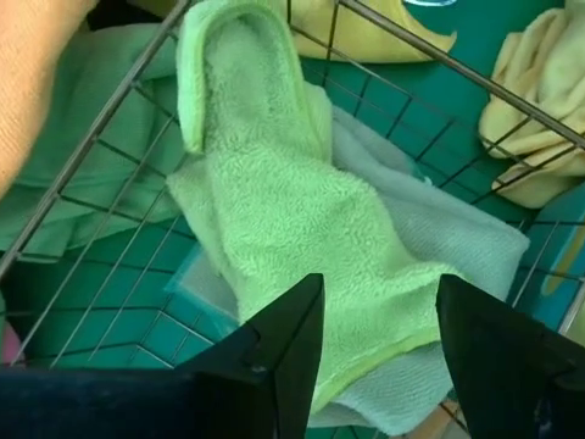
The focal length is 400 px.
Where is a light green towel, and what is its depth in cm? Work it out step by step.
Location: (295, 245)
Edge pixels: (179, 45), (390, 358)
Size in pixels = √((390 - 179)² + (358 - 45)²) = 377 px
Real size ≈ 15.8 cm
Distance from the camera = focal length × real size / size in pixels = 400 × 15.8 / 377 = 16.8 cm
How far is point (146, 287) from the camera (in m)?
0.281
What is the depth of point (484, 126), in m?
0.296
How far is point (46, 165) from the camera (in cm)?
22.0
